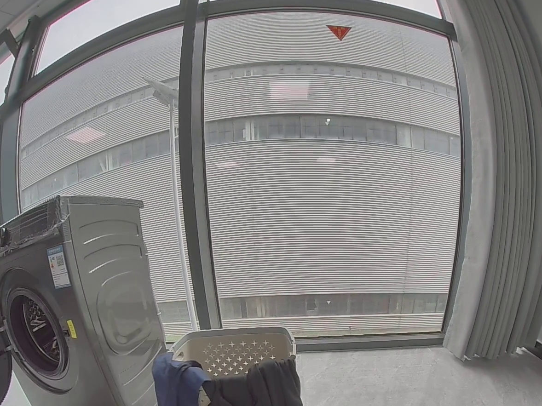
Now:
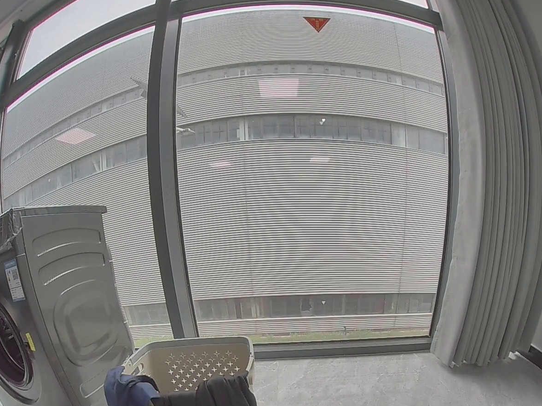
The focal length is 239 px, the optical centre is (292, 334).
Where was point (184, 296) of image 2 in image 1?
[211, 292]
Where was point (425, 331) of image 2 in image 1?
[437, 327]
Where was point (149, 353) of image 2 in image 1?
[188, 343]
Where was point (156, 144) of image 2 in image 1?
[188, 140]
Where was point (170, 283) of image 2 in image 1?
[199, 278]
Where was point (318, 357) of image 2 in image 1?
[338, 351]
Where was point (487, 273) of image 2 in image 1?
[497, 272]
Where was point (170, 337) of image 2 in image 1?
[194, 331]
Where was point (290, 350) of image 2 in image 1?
[311, 343]
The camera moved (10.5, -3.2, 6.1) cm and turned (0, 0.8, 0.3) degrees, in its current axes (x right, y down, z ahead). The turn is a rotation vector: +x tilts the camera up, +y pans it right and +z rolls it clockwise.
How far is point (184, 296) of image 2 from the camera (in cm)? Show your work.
In image 1: (211, 292)
Lens distortion: too large to triangulate
Depth ≈ 117.2 cm
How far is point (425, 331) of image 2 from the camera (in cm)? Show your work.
In image 1: (437, 327)
Lens distortion: too large to triangulate
Depth ≈ 140.0 cm
